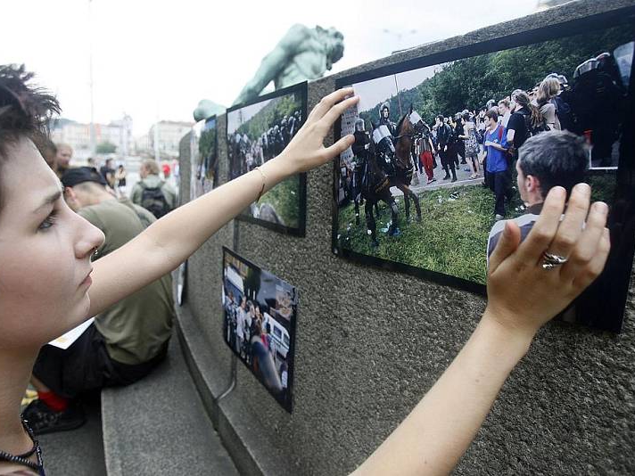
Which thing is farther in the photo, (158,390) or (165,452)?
(158,390)

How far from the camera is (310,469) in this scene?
212 cm

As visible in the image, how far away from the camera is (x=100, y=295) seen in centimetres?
148

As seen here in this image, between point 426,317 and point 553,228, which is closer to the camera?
point 553,228

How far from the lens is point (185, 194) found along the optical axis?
5.61 meters

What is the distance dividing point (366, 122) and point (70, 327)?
3.64 feet

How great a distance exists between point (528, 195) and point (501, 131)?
6.7 inches

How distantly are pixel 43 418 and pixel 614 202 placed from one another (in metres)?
3.87

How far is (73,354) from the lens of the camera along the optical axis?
11.2 feet

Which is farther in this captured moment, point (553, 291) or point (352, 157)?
point (352, 157)

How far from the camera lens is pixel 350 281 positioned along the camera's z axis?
5.84 feet

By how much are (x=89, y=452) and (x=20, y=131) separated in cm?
299

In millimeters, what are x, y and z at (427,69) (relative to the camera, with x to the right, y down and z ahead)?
(318, -486, 1341)

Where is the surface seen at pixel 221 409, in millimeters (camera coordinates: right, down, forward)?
(-609, 1089, 2903)

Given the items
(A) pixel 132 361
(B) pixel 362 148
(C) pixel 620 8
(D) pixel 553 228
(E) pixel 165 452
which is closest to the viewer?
(D) pixel 553 228

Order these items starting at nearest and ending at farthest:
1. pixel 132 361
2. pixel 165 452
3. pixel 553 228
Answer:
pixel 553 228 → pixel 165 452 → pixel 132 361

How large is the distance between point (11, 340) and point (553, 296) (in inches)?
44.2

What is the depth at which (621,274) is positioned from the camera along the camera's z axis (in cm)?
96

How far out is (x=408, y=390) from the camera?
1.52 m

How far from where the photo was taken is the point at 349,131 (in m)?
1.70

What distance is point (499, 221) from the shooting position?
1181 mm

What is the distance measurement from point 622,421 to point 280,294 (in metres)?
1.56

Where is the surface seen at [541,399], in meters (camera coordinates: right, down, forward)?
(0.55, 0.39, 1.14)
